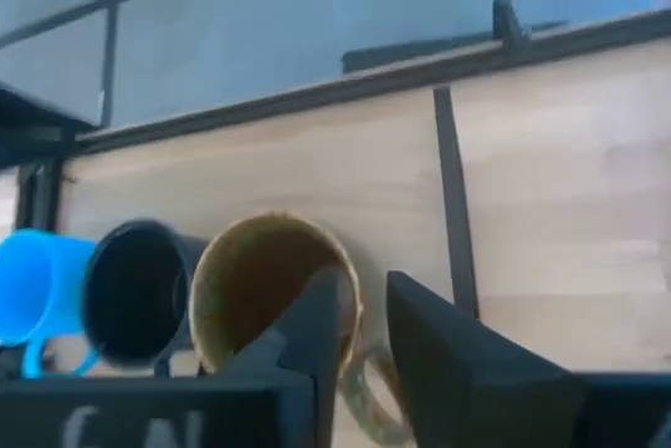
From the camera's view, which side of the gripper, left or right, is the same side the black mug at pixel <143, 260> is on?
left
A tight bounding box around the black mug at pixel <143, 260> must grow to also include the blue mug at pixel <32, 275>. Which side edge has to be pushed outward, the left or right one?
left
